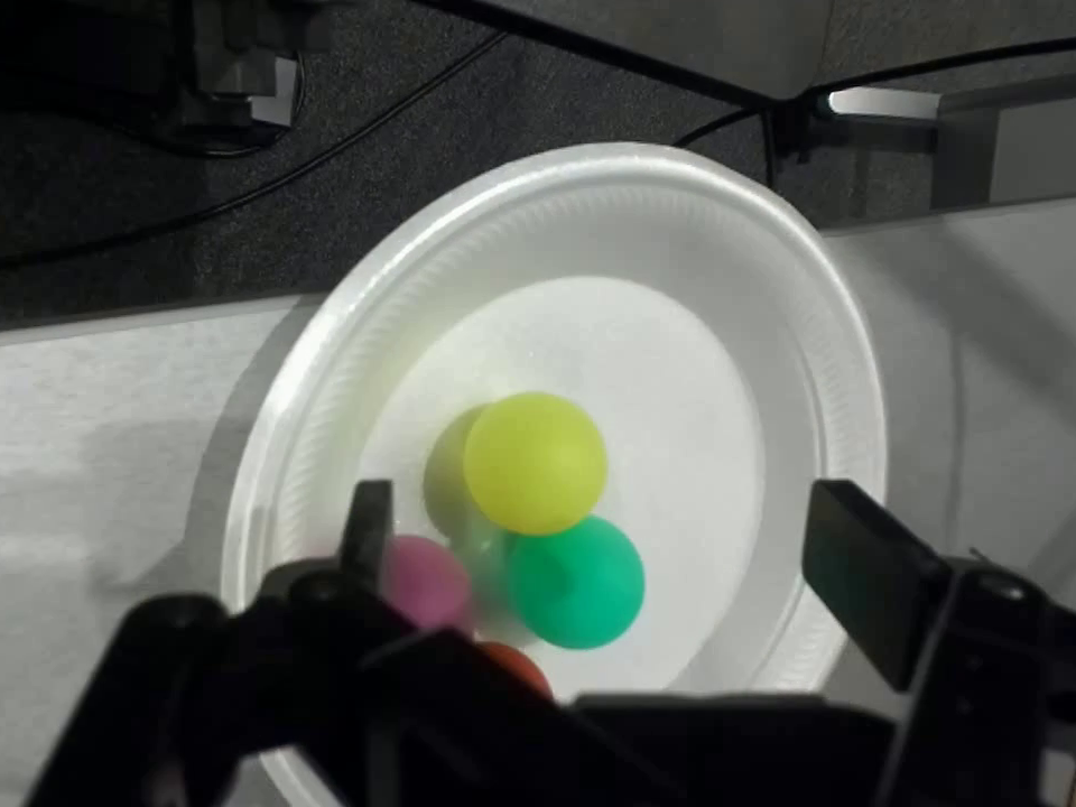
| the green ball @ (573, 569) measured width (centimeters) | 3.8 |
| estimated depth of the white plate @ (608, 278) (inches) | 9.7 |
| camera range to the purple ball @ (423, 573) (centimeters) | 21.7 |
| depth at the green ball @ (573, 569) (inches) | 9.0 |
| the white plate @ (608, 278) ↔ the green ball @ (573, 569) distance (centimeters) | 8.7 |
